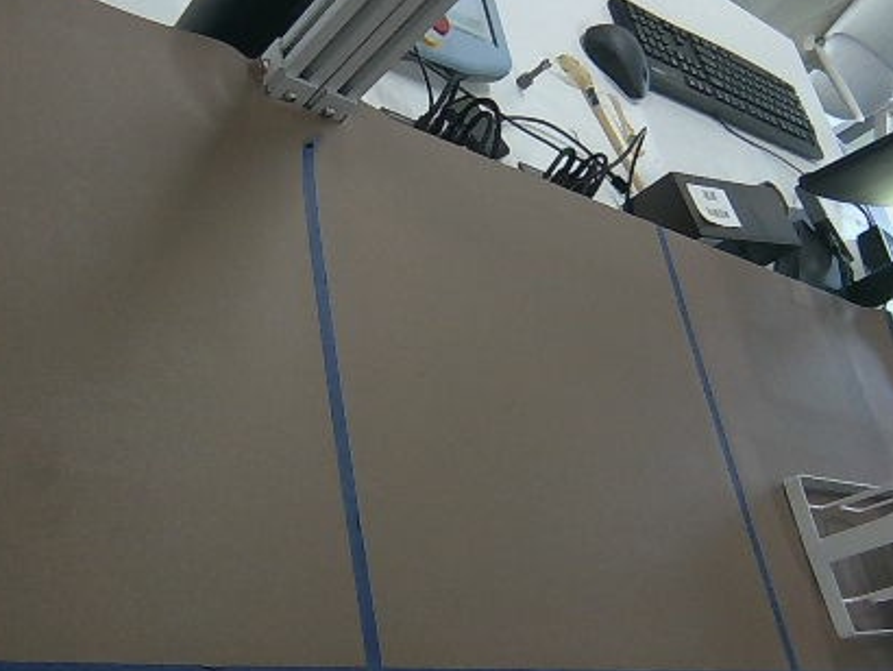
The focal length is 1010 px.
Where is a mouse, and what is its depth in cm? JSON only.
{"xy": [608, 44], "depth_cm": 122.9}
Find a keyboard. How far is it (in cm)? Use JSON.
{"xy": [695, 72], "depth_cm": 137.2}
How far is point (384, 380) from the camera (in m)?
0.62
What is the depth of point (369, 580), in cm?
54.4
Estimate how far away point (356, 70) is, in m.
0.66
